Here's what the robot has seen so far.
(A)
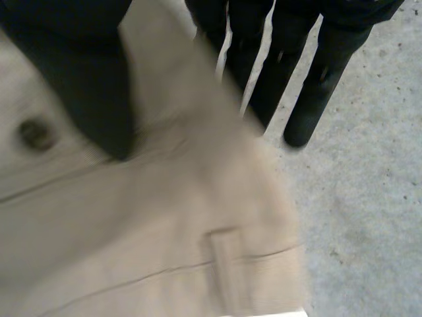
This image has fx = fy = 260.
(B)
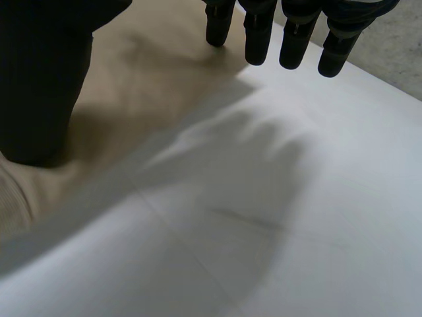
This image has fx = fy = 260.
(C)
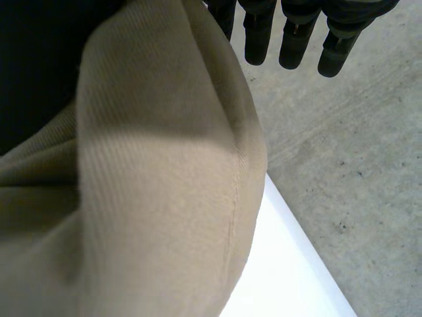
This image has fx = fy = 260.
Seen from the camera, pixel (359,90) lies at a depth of fifty-seven centimetres.
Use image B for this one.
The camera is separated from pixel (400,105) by thirty-nine centimetres.
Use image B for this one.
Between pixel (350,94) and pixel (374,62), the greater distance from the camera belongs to pixel (374,62).
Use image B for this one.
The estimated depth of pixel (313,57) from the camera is forty-four centimetres.
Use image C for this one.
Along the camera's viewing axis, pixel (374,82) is fifty-six centimetres out.
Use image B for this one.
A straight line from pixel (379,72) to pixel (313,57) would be sixteen centimetres long.
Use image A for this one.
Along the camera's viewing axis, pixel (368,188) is forty-eight centimetres out.
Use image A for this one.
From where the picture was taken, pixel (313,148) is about fifty-three centimetres away.
